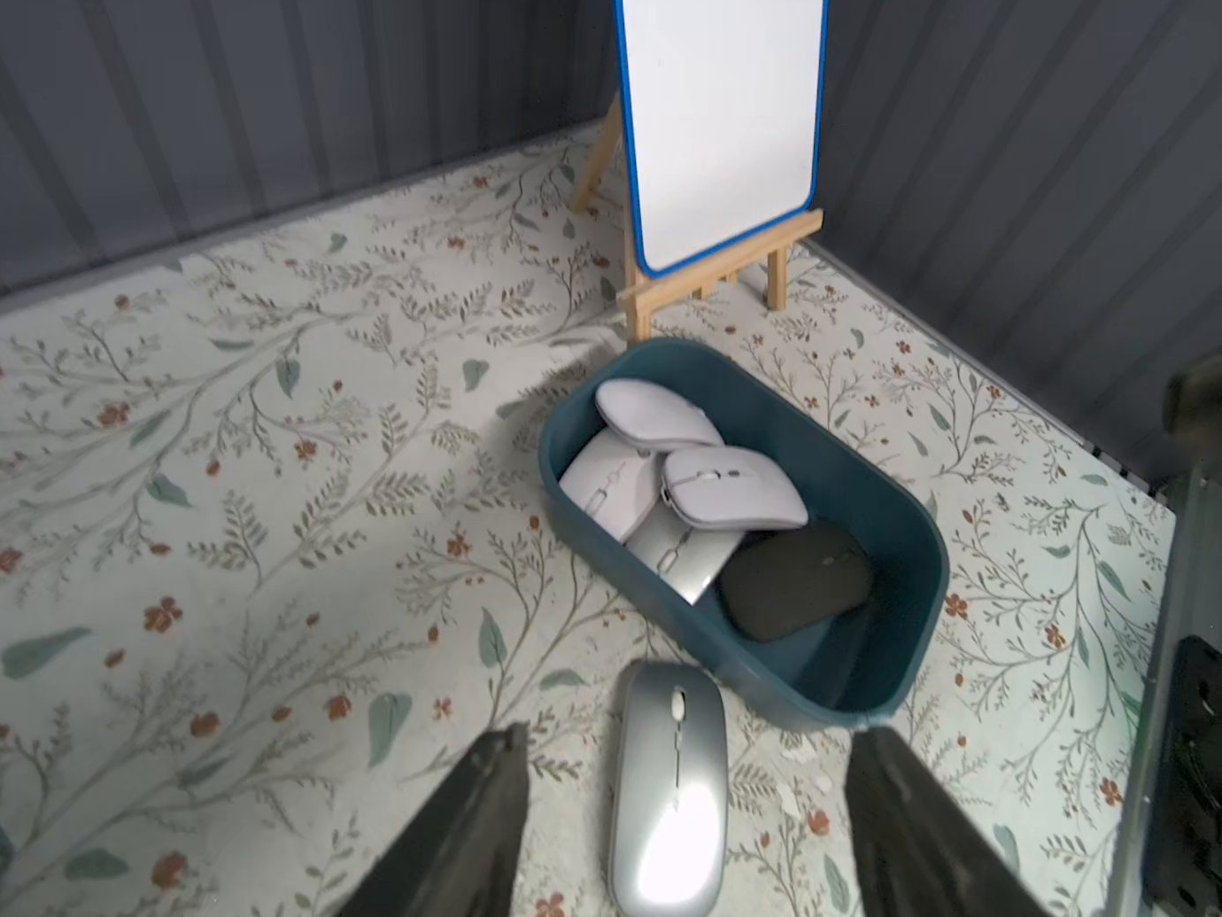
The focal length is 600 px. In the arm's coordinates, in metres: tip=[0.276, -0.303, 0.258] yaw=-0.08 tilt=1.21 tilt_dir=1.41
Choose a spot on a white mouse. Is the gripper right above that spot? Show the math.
White mouse: pixel (729, 489)
Where the gripper would land: (570, 909)
Gap right in the image: about 0.073 m
Gap up in the image: about 0.195 m
Image right, in the arm's axes = (cos(yaw), sin(yaw)) = (cos(-0.08), sin(-0.08)) = (0.997, -0.080)
Image up, in the arm's axes = (-sin(yaw), cos(yaw)) = (0.080, 0.997)
Move = gap right * image right + gap up * image up = 0.073 * (0.997, -0.080) + 0.195 * (0.080, 0.997) = (0.088, 0.189) m
Goal = tip + move = (0.276, -0.303) + (0.088, 0.189) = (0.364, -0.114) m
Distance to move = sqrt(0.088^2 + 0.189^2) = 0.208 m
Lined up (within 0.02 m)? 0.208 >= 0.02, so no
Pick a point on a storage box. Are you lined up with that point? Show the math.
Storage box: pixel (830, 677)
Where the gripper would land: (570, 909)
Gap right in the image: about 0.146 m
Gap up in the image: about 0.109 m
Image right, in the arm's axes = (cos(yaw), sin(yaw)) = (cos(-0.08), sin(-0.08)) = (0.997, -0.080)
Image up, in the arm's axes = (-sin(yaw), cos(yaw)) = (0.080, 0.997)
Move = gap right * image right + gap up * image up = 0.146 * (0.997, -0.080) + 0.109 * (0.080, 0.997) = (0.154, 0.097) m
Goal = tip + move = (0.276, -0.303) + (0.154, 0.097) = (0.430, -0.206) m
Distance to move = sqrt(0.154^2 + 0.097^2) = 0.182 m
Lined up (within 0.02 m)? 0.182 >= 0.02, so no
